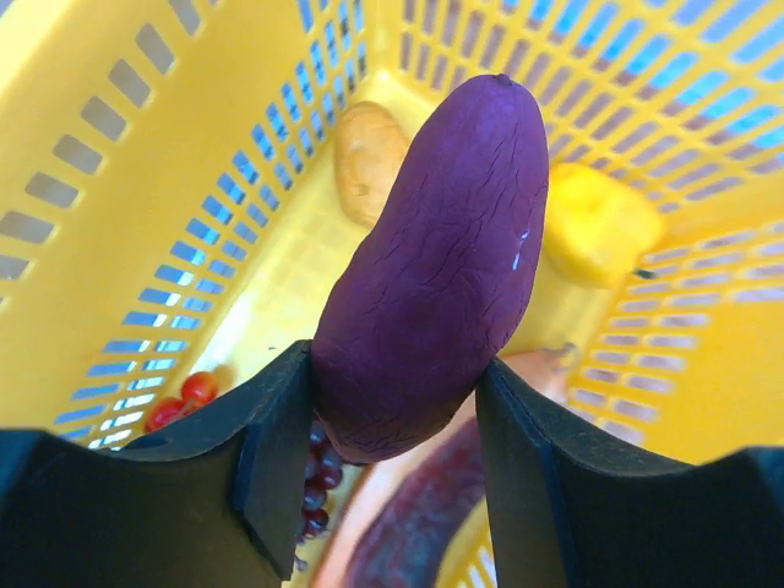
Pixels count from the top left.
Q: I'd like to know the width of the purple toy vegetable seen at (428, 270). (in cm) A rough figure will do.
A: ~5cm
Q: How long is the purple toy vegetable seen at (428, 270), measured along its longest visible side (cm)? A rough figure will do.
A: ~11cm
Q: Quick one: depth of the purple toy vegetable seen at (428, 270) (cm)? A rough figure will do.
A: ~12cm
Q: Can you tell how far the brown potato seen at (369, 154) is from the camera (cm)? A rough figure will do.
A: ~31cm
